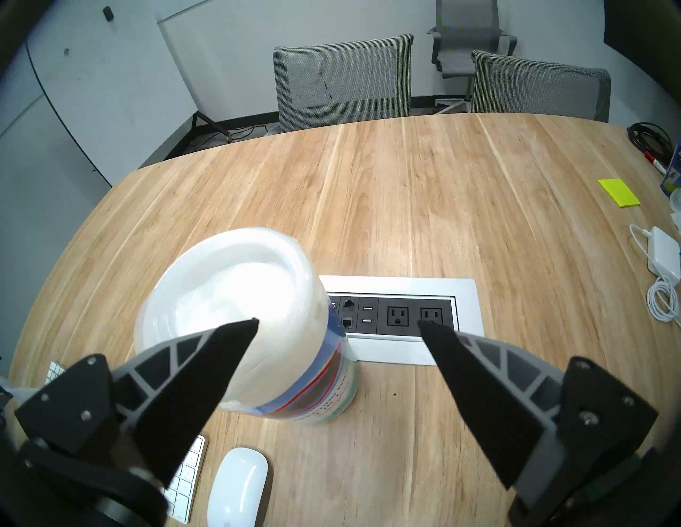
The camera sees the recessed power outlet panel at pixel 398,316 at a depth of 13.1 inches.
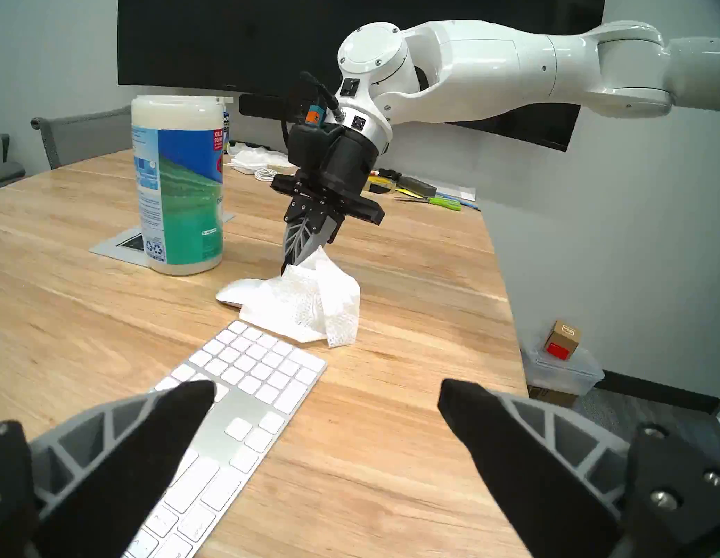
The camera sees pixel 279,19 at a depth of 39.2 inches.
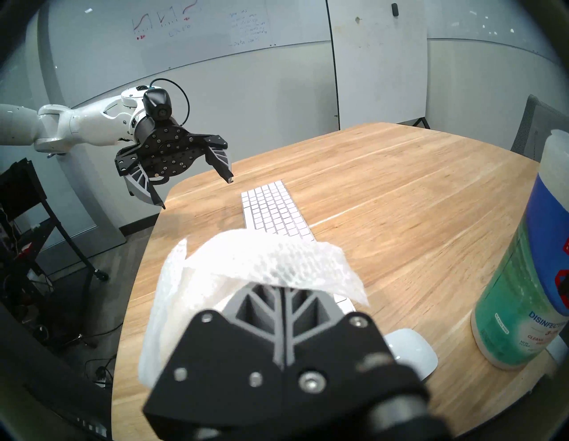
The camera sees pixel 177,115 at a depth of 65.8 inches.
